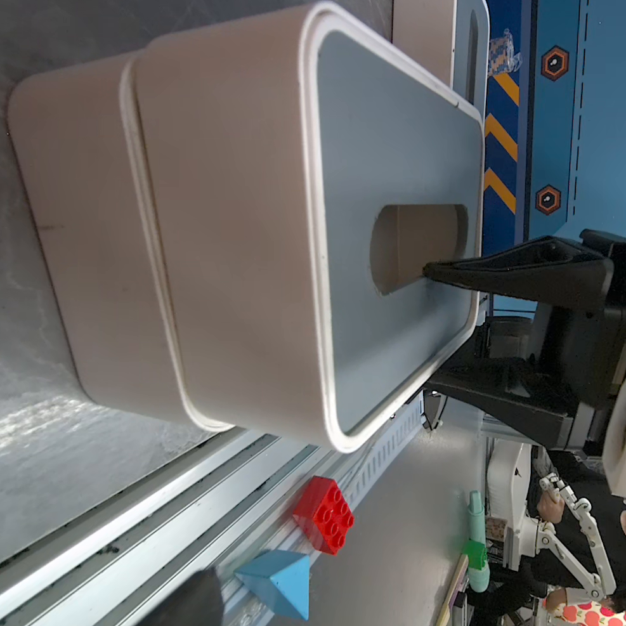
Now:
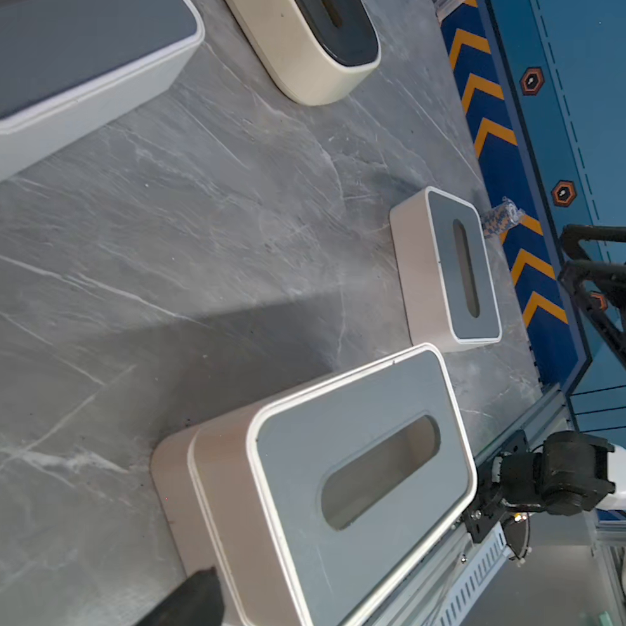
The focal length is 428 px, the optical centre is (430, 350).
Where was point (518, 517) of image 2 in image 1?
[435, 392]
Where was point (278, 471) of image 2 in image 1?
[331, 143]
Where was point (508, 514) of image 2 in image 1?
[431, 383]
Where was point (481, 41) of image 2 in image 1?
out of view
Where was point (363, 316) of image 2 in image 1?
hidden
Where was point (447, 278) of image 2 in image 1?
[455, 76]
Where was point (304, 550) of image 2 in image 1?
[343, 297]
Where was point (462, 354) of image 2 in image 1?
hidden
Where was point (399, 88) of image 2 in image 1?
out of view
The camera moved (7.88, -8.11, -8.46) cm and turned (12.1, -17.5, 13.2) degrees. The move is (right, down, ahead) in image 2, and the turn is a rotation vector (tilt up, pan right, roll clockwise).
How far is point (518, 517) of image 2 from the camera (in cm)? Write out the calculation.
Match in image 1: (435, 392)
Lens distortion: small, but non-square pixels can throw off triangulation
Estimated depth ≈ 61.0 cm
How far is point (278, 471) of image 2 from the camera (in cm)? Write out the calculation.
Match in image 1: (331, 143)
Lens distortion: small, but non-square pixels can throw off triangulation
Estimated depth ≈ 21.5 cm
